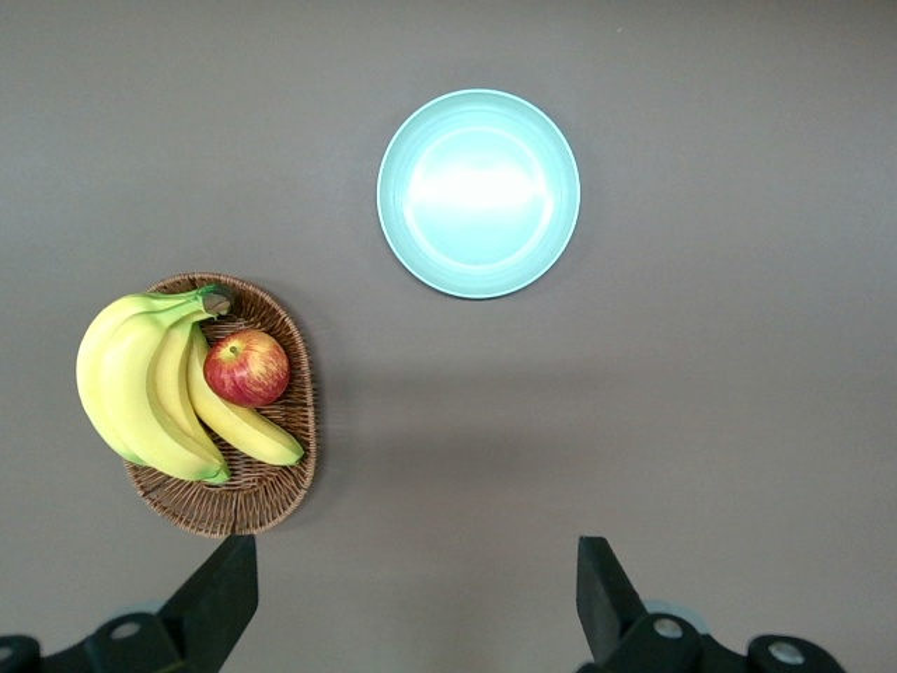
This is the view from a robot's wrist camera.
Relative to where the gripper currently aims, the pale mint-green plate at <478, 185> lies 0.035 m to the right and 0.185 m up.
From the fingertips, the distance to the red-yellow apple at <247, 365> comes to 0.387 m.
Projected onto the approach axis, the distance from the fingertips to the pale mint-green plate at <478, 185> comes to 0.394 m.
